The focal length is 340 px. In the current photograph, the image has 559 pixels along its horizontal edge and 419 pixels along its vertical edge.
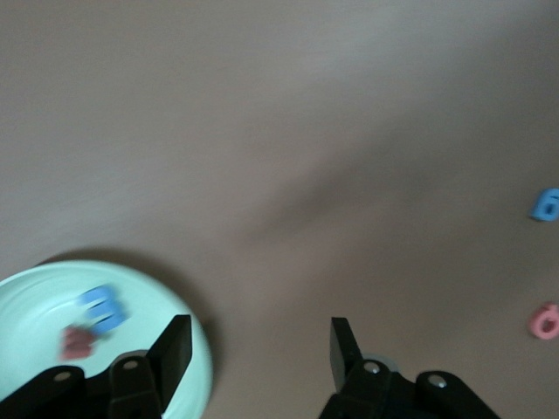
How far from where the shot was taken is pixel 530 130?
0.324 m

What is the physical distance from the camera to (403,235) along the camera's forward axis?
321 mm

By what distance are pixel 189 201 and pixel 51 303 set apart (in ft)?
0.464

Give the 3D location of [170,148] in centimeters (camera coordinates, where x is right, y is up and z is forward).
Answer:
(-9.2, 5.3, 27.8)

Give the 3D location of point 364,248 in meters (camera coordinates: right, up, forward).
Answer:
(0.077, -0.033, 0.317)

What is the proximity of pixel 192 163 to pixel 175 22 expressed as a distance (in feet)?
0.364

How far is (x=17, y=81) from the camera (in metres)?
0.255

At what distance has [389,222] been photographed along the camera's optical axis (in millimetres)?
317

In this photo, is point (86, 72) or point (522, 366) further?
point (522, 366)

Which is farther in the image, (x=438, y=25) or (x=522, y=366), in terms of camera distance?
(x=522, y=366)

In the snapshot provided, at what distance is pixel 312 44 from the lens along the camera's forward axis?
0.282 m

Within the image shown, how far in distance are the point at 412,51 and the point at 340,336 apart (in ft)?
0.872

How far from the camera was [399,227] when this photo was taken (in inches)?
12.56

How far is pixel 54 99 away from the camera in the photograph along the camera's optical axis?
260 millimetres

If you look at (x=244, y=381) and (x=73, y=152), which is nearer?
(x=73, y=152)

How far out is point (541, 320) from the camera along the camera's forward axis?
1.158 feet

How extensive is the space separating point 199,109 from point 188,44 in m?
0.051
